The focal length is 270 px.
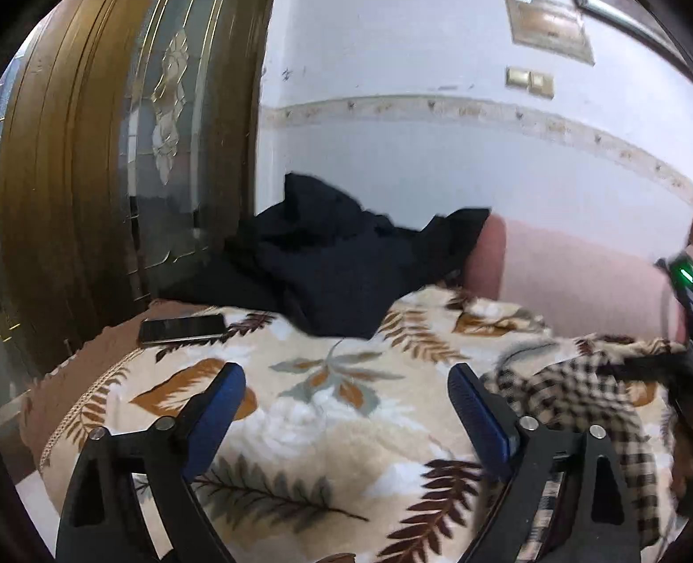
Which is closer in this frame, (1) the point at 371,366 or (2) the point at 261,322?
(1) the point at 371,366

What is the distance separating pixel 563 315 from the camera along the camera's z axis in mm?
485

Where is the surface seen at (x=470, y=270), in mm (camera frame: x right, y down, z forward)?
(293, -28, 601)

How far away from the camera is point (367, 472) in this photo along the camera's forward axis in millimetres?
199

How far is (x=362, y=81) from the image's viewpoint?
2.697 ft

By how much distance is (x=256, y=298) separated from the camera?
1.632 ft

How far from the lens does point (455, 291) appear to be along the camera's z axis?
1.754ft

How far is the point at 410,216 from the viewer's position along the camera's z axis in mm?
897

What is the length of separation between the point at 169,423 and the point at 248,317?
0.421 m

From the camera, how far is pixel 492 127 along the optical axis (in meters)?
0.685

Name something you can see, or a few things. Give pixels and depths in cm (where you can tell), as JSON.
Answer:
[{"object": "phone", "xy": [181, 328], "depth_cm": 39.0}, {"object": "wooden door", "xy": [84, 170]}, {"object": "leaf-patterned blanket", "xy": [314, 405], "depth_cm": 27.5}, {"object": "black-and-cream checked garment", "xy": [571, 391], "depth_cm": 22.6}]

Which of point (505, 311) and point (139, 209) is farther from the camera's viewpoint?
point (139, 209)

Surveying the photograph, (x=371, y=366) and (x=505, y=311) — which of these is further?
(x=505, y=311)

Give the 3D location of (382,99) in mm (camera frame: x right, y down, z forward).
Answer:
(128, -655, 817)

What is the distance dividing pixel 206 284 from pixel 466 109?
909 mm

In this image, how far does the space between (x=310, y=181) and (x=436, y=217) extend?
1.224 feet

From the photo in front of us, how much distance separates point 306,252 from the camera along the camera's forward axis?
1.575ft

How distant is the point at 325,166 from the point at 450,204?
492 millimetres
